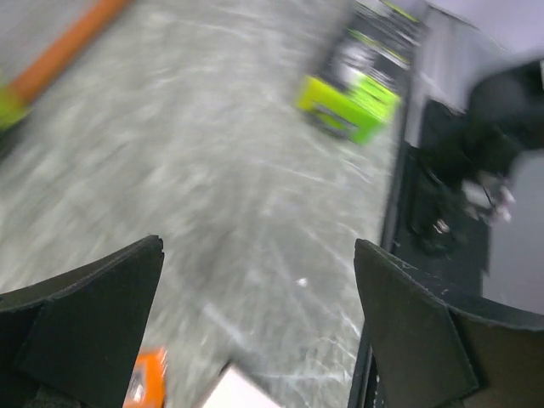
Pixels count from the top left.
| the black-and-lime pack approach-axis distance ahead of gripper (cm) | 23.8 |
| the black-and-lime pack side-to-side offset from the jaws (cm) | 9.0 right |
